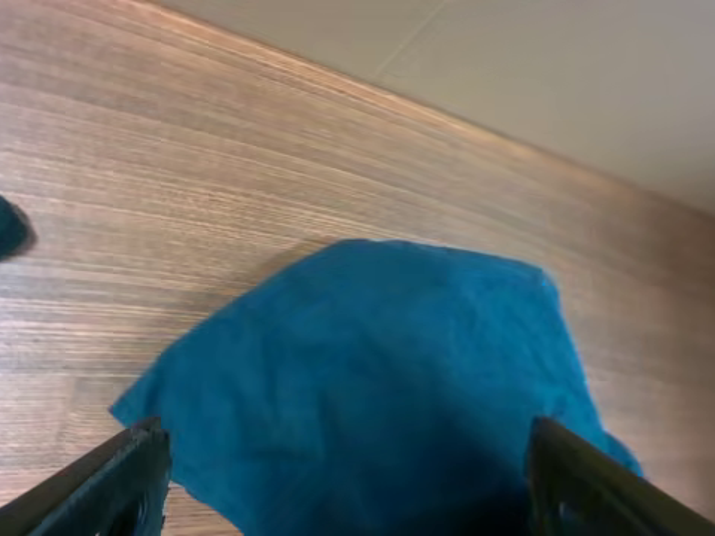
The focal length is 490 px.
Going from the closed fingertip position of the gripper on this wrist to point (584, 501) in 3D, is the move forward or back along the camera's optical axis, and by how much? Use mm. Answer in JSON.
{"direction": "back", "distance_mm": 22}

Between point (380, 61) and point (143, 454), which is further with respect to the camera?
point (380, 61)

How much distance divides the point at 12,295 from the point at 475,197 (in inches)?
15.57

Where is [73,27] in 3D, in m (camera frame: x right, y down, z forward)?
(-0.202, -0.171, 0.338)

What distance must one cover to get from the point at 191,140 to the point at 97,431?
0.210 m

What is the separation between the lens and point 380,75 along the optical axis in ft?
1.461

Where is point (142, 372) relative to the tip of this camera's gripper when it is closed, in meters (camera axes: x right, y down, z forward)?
(-0.138, 0.034, 0.216)

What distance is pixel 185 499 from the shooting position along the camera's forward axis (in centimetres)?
30.5

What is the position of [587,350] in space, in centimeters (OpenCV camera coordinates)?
(24.7, 8.9, 51.8)

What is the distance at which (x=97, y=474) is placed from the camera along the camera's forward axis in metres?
0.069

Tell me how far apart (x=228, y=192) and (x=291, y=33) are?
147 millimetres

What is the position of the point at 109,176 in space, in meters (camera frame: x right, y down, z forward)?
(-0.170, -0.063, 0.328)

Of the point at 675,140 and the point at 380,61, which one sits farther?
the point at 675,140

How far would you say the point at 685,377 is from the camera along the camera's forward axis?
0.594 m

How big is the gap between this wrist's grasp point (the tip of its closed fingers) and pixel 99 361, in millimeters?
262

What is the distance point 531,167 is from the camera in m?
0.541

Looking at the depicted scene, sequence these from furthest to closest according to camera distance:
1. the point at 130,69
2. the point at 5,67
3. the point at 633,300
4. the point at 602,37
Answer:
the point at 633,300 > the point at 602,37 > the point at 130,69 > the point at 5,67

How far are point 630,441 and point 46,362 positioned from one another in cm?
55.0

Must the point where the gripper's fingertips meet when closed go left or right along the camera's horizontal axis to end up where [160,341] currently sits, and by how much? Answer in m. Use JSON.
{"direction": "left", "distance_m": 0.130}

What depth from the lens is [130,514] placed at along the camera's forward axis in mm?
81

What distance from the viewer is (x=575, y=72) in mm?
432

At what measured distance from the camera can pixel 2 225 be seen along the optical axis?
27.8 centimetres

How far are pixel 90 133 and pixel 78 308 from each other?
0.122 m

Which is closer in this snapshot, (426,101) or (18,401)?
(18,401)

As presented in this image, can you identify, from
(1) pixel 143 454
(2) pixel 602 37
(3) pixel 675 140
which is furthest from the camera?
(3) pixel 675 140

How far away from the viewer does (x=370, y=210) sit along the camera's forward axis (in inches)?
16.73

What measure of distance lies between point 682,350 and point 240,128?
587 mm
